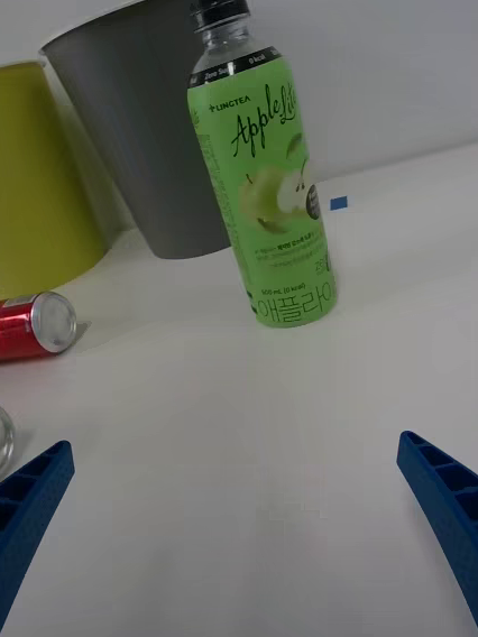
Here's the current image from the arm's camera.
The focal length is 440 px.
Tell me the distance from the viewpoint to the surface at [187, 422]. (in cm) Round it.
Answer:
25 centimeters
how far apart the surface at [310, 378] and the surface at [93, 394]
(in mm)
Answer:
154 millimeters
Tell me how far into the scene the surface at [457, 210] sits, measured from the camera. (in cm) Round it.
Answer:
39 centimeters
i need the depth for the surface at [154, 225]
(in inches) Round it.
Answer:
19 inches
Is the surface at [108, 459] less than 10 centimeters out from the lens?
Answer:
no
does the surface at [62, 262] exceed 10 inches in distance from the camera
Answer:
yes
